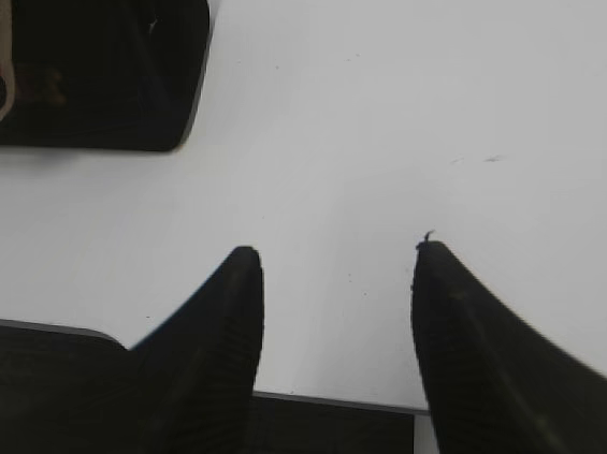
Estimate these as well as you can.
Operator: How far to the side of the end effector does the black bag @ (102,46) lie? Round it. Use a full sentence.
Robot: The lateral offset of the black bag @ (102,46) from the gripper fingertips is 14 cm left.
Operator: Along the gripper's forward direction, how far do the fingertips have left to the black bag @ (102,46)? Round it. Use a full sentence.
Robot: In the pointing direction, the distance still to close between the jaws and the black bag @ (102,46) is 23 cm.
